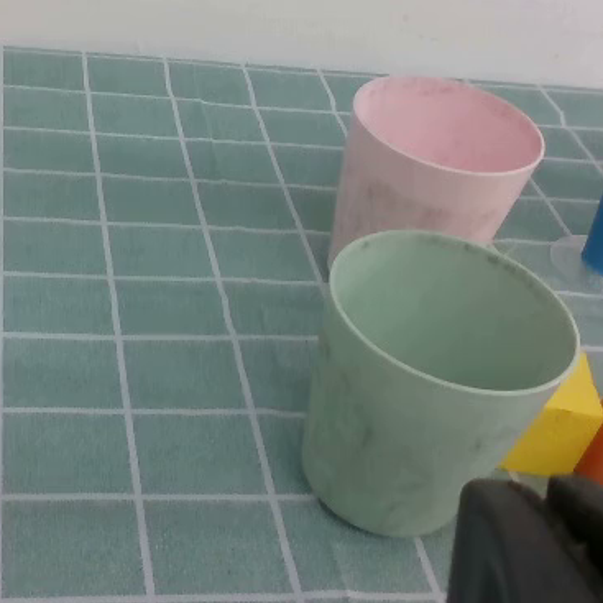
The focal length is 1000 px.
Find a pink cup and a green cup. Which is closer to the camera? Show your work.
Pink cup: pixel (434, 174), depth ≈ 40.2 cm
Green cup: pixel (431, 386), depth ≈ 30.0 cm
Comparison: 30.0 < 40.2
Answer: green cup
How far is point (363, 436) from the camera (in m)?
0.329
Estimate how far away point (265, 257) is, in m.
0.484
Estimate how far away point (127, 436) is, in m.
0.379
